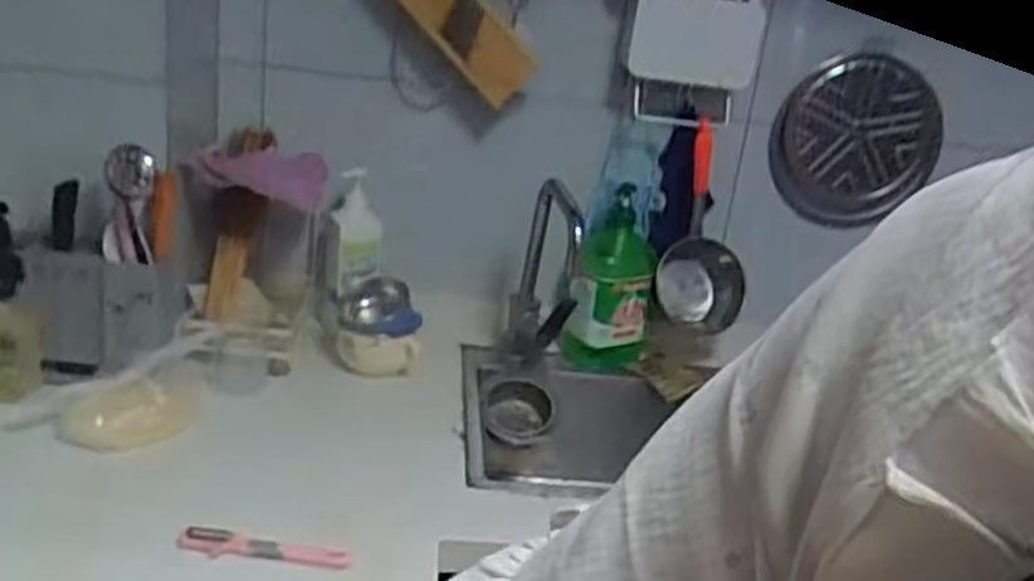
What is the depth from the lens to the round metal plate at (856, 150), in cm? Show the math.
Opposite edges: (855, 52), (855, 227)
Physical size parallel to the image plane: about 28.7 cm
Apparent size = 227 - 52 = 175 px
Focal length: about 930 px
Distance from the camera = focal length * physical size / apparent size = 930 * 28.7 / 175 = 152.5 cm
